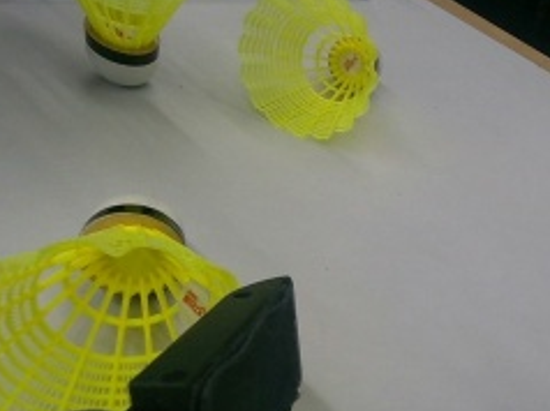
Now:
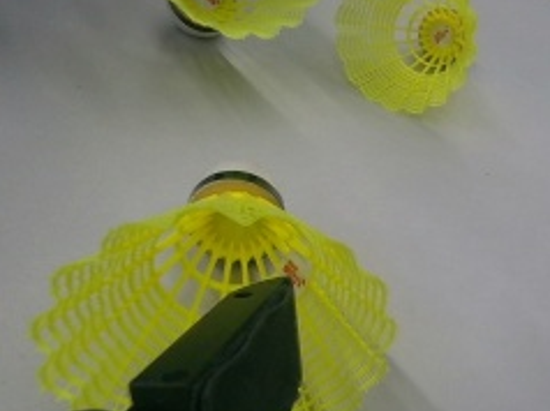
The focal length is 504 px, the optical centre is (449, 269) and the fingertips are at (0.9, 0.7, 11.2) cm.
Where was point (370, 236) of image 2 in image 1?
[279, 262]
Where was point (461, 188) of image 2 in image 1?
[371, 209]
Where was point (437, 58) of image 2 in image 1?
[347, 85]
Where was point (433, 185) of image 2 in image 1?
[342, 208]
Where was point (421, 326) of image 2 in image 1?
[335, 347]
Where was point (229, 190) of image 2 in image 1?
[122, 223]
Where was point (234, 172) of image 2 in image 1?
[128, 205]
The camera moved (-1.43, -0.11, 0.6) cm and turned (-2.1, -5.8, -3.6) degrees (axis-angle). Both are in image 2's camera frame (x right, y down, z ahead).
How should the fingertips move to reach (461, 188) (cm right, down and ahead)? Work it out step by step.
In image 1: (371, 209)
Lens distortion: small
Corrected for the turn = (371, 209) rotated by (2.1, 5.8, 3.6) degrees = (427, 188)
Shift in x = 427 - 461 = -34 px
Pixels from centre = 427 - 449 = -22 px
Depth = (focal length · move right - pixels from centre · move ahead) / shift = (504 · (-1.43) - (-22) · 0.6) / (-34) = (-720.72 - (-13.2)) / (-34) = -707.52 / (-34) = 20.8 cm
Right of the camera = (x - centre x) · depth / focal length = (461 - 449) · 20.8 / 504 = 0.5 cm
Down from the camera = (y - centre y) · depth / focal length = (188 - 269) · 20.8 / 504 = -3.3 cm
From the fingertips = (right, down, depth) - fingertips = (0.5, -3.3, 20.8) - (0.9, 0.7, 11.2) = (-0.4, -4.0, 9.6) cm
Between the fingers? no
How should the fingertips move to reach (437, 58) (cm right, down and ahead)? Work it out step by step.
In image 1: (347, 85)
Lens distortion: small
Corrected for the turn = (347, 85) rotated by (2.1, 5.8, 3.6) degrees = (410, 62)
Shift in x = 410 - 437 = -27 px
Pixels from centre = 410 - 449 = -39 px
Depth = (focal length · move right - pixels from centre · move ahead) / shift = (504 · (-1.43) - (-39) · 0.6) / (-27) = (-720.72 - (-23.4)) / (-27) = -697.32 / (-27) = 25.8 cm
Right of the camera = (x - centre x) · depth / focal length = (437 - 449) · 25.8 / 504 = -0.6 cm
Down from the camera = (y - centre y) · depth / focal length = (58 - 269) · 25.8 / 504 = -10.8 cm
From the fingertips = (right, down, depth) - fingertips = (-0.6, -10.8, 25.8) - (0.9, 0.7, 11.2) = (-1.5, -11.5, 14.6) cm
Between the fingers? no
